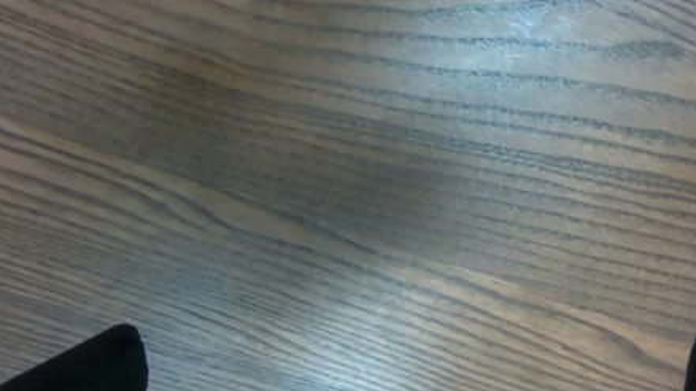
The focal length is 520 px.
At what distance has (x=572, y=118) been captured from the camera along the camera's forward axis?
20.4 cm

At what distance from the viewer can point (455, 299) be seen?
228mm

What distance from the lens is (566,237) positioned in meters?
0.219

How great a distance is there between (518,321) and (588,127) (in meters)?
0.092

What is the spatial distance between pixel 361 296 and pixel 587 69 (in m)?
0.135

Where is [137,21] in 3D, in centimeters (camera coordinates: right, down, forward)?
(-7.7, -6.5, 19.8)

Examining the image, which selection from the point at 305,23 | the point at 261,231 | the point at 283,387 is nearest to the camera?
the point at 305,23

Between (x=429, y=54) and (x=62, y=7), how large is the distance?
0.136 metres

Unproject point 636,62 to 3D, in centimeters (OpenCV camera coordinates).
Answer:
(11.8, -5.4, 19.7)

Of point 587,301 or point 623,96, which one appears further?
point 587,301

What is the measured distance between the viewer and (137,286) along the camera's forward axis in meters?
0.228

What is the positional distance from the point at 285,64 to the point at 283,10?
0.79 inches

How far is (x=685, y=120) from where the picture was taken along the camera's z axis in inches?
7.99

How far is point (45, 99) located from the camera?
20.7cm

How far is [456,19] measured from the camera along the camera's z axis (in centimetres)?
19.4

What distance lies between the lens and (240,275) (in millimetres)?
226

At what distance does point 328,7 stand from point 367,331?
13.8 cm

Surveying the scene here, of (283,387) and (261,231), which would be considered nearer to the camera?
(261,231)

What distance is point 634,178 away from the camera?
0.211m

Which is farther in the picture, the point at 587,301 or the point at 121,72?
the point at 587,301

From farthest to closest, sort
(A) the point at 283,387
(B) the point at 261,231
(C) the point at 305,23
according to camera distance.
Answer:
(A) the point at 283,387
(B) the point at 261,231
(C) the point at 305,23

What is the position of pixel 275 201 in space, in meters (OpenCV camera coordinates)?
(-0.029, 0.002, 0.216)

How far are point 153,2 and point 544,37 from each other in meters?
0.149
